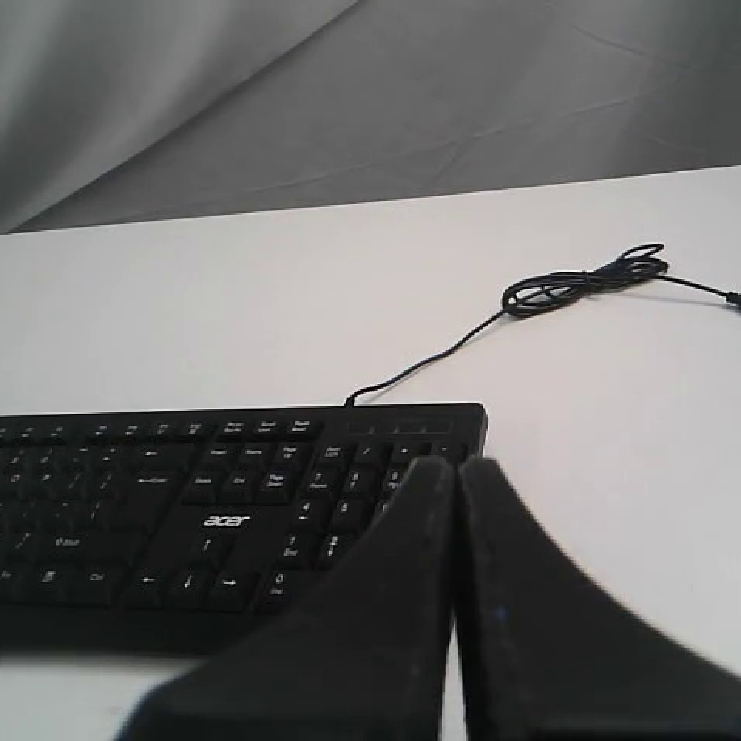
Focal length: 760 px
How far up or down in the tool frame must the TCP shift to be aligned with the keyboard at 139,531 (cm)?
down: 13.8 centimeters
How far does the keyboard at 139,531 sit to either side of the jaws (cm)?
left: 14.3 centimeters
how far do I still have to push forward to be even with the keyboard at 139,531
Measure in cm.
about 20.9 centimeters
